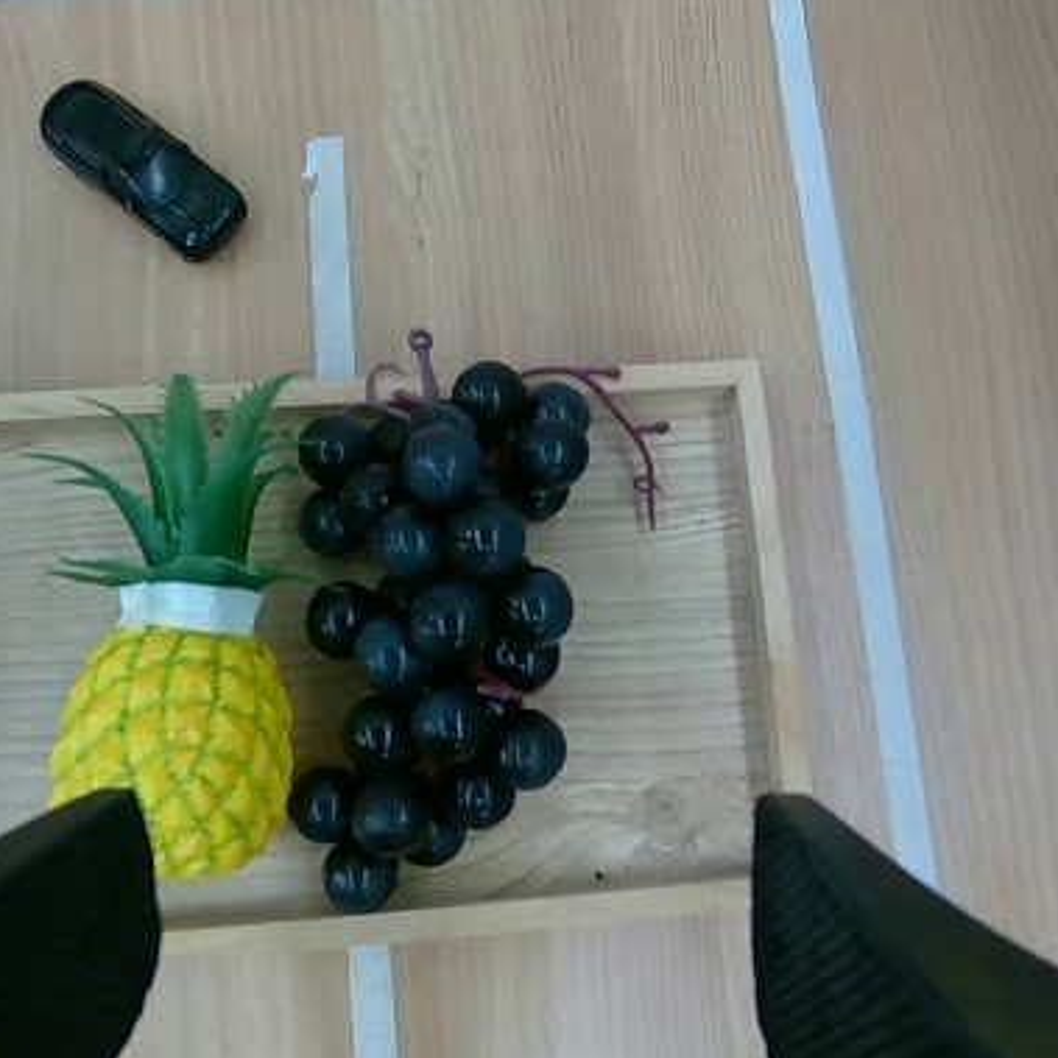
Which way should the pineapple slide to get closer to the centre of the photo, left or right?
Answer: right
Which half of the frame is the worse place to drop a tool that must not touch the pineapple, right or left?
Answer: left
